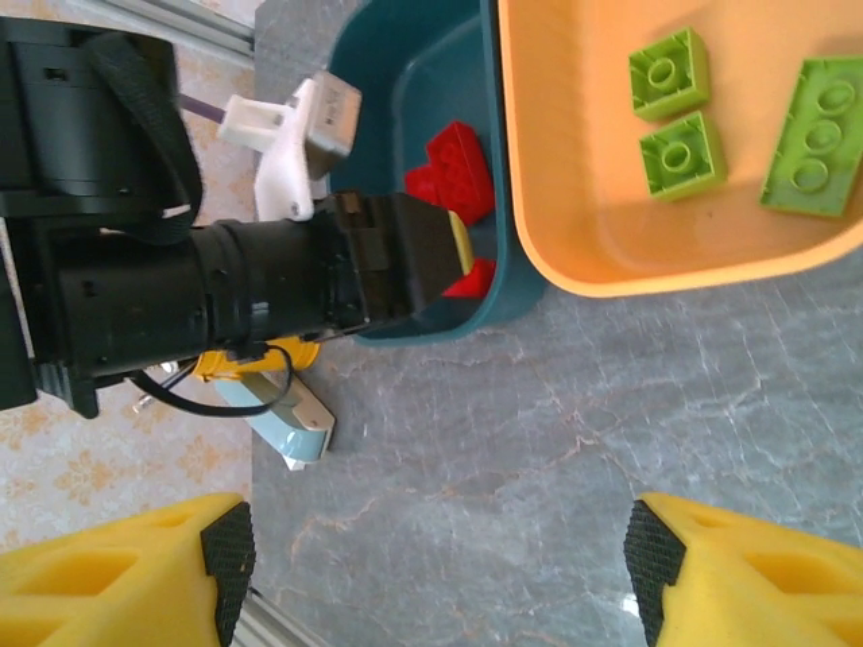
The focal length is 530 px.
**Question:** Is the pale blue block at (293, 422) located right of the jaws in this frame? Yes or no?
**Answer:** no

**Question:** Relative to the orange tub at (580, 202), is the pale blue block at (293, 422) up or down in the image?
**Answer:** down

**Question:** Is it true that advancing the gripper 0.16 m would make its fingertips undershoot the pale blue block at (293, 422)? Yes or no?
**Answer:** yes

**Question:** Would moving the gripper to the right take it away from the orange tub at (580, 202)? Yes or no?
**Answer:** no

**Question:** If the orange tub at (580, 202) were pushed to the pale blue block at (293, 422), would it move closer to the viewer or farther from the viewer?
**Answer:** farther

